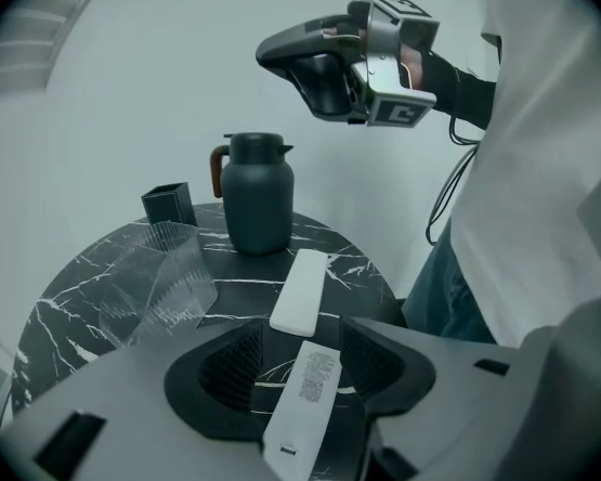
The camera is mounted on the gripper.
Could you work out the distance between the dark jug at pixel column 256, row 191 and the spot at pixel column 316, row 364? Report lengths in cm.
~25.1 cm.
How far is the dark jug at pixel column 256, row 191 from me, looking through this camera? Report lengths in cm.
~24.6 cm.
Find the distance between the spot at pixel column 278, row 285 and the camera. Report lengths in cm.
~26.1 cm.
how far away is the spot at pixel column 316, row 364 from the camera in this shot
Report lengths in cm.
~16.0 cm.
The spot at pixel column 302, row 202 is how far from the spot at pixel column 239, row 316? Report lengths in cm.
~46.2 cm.
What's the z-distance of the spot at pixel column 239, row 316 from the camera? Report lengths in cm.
~20.8 cm.
